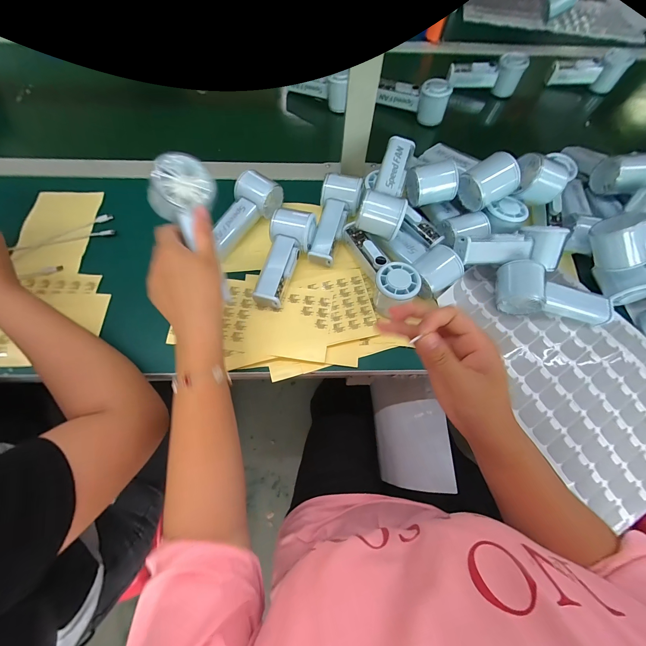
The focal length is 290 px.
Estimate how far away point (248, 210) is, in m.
0.42
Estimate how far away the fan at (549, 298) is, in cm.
39.7
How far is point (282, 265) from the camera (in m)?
0.39
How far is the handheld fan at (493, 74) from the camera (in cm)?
63.5
